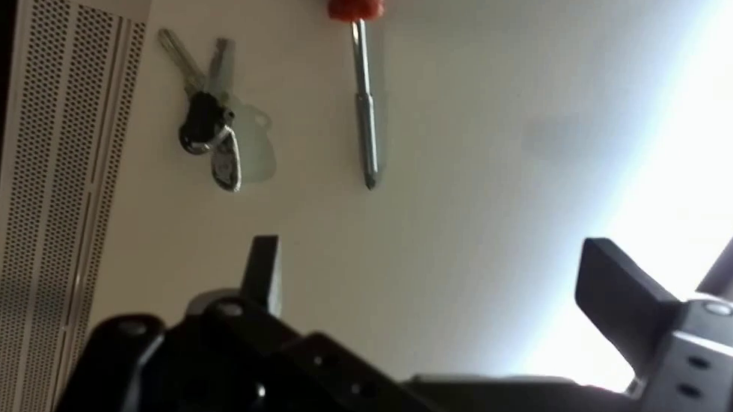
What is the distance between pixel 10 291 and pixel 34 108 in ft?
0.599

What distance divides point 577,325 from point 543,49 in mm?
225

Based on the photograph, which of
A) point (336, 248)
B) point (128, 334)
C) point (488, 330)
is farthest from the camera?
point (488, 330)

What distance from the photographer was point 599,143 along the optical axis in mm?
366

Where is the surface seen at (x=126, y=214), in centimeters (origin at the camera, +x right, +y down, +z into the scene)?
(-14.0, 0.5, 31.3)

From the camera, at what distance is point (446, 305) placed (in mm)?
402

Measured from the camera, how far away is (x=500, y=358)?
440mm

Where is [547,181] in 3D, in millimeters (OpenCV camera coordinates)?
(119, -16, 371)

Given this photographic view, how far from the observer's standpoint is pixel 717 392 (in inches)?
3.50

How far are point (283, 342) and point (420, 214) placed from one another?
10.46 inches

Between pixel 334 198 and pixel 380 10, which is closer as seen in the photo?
pixel 380 10

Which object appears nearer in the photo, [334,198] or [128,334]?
[128,334]

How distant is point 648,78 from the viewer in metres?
0.350

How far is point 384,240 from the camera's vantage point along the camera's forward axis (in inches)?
14.30

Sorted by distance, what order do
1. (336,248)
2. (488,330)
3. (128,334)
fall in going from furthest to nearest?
1. (488,330)
2. (336,248)
3. (128,334)

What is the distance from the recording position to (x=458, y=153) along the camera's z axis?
0.345m

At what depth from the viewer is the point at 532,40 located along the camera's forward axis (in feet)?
1.053

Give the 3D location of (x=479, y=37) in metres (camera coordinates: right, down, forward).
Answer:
(0.063, -0.096, 0.313)

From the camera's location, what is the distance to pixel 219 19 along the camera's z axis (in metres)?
0.276

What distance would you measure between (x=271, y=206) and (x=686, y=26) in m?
0.271

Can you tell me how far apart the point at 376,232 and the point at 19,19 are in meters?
0.307

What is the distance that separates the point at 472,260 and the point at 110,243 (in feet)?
0.776

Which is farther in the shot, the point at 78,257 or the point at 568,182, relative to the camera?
the point at 78,257
